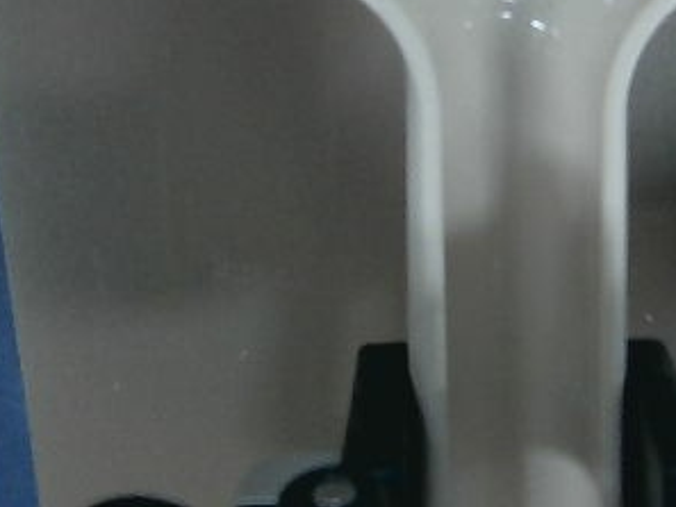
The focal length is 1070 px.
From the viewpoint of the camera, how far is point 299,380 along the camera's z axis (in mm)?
238

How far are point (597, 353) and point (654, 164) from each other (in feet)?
0.307

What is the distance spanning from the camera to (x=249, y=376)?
237 millimetres

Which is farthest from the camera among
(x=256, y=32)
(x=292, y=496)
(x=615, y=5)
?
(x=256, y=32)

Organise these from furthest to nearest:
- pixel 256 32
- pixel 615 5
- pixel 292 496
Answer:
1. pixel 256 32
2. pixel 615 5
3. pixel 292 496

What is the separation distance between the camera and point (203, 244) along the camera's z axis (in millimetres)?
230

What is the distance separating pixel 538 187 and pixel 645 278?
9.6 centimetres

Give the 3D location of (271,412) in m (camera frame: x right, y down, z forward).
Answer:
(-0.014, 0.034, 0.239)

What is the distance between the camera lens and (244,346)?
0.235m

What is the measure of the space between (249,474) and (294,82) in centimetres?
8.7

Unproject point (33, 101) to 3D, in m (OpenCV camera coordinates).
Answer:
(-0.062, -0.031, 0.222)

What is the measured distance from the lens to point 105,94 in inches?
8.73

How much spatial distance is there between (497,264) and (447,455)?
1.05 inches

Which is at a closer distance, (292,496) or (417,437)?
(292,496)

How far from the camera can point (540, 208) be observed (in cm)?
14.7

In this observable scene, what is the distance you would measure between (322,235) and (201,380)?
0.135 ft

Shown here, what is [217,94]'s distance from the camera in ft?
0.728

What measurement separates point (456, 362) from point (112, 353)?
0.108 m

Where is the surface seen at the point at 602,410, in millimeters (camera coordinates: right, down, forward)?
(36, 21, 146)

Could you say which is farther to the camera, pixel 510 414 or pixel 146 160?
pixel 146 160

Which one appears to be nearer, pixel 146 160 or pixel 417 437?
pixel 417 437

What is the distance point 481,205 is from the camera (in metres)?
0.146

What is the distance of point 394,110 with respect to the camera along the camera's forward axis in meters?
0.223
